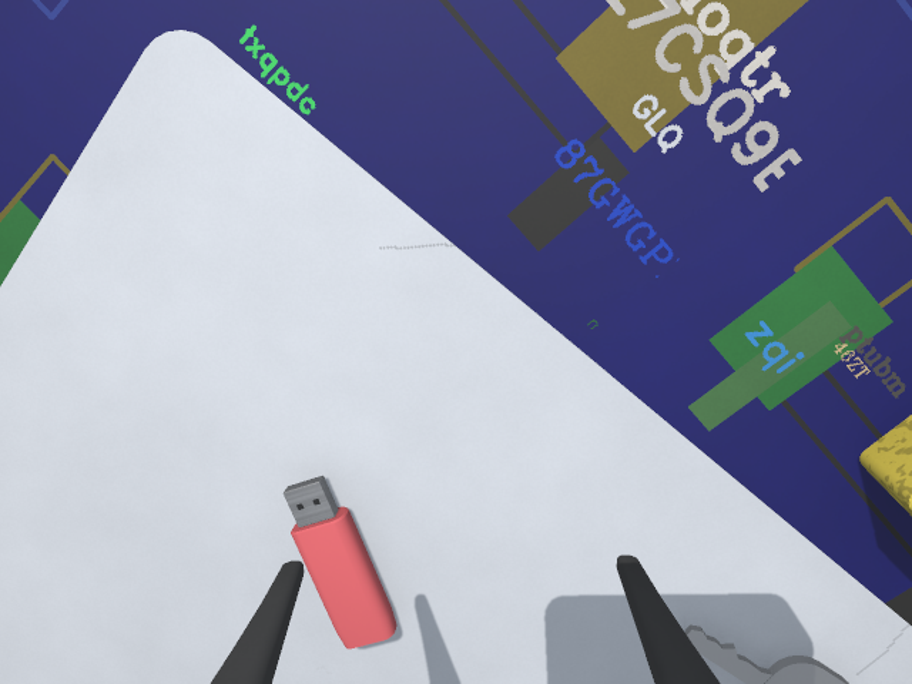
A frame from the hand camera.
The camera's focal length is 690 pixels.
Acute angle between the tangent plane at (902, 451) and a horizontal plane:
90°
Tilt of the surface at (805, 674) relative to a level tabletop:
0°
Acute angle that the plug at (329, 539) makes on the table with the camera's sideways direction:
70°
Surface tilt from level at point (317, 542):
0°
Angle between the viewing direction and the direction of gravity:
16°
